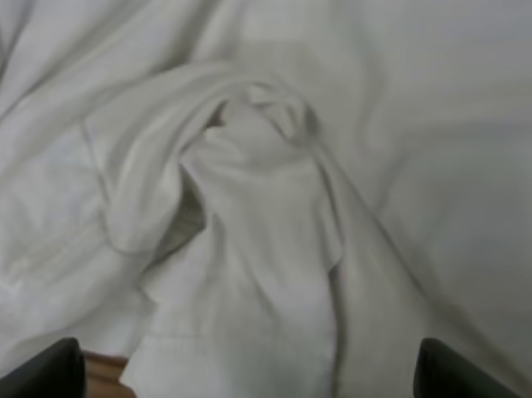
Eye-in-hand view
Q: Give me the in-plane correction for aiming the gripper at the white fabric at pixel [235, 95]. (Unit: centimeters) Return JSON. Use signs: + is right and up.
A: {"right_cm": -0.7, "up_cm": 2.5}
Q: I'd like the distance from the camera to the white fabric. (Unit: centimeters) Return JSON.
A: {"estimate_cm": 18.4}
